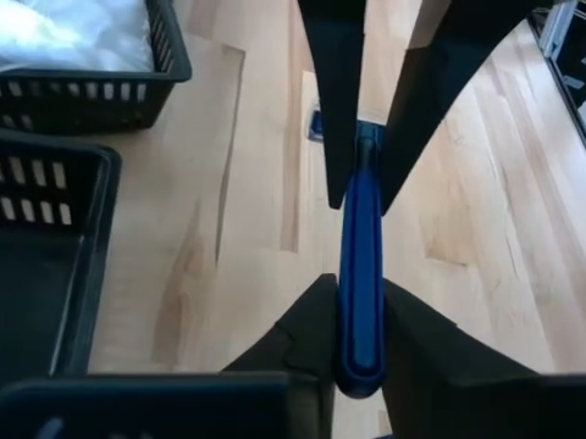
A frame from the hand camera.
How far does the camera sit from the white plastic-wrapped bundles at column 59, row 35 in inches? Format: JSON Answer: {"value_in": 6.6}
depth of the spot at column 518, row 209
(Unit: inches) Format: JSON Answer: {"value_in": 12.1}
I want to know how far the spot at column 225, row 224 is from the camera. (Unit: inches) Format: JSON Answer: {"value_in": 8.5}
Is the spot at column 584, row 46 or the spot at column 9, row 306 the nearer one? Format: JSON Answer: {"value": "spot at column 9, row 306"}
